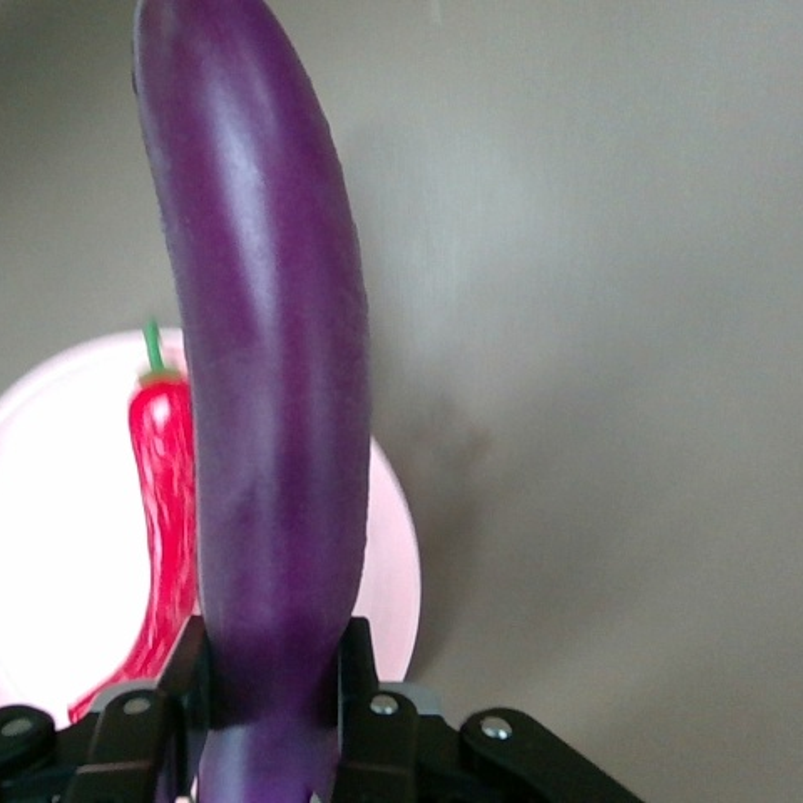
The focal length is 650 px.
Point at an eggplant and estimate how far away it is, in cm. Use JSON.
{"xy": [246, 166], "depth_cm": 12.0}
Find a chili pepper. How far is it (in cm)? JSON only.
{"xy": [161, 409], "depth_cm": 24.3}
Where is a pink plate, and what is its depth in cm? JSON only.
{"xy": [40, 544], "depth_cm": 27.9}
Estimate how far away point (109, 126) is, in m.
0.274
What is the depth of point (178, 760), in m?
0.121
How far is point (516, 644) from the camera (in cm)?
27.0
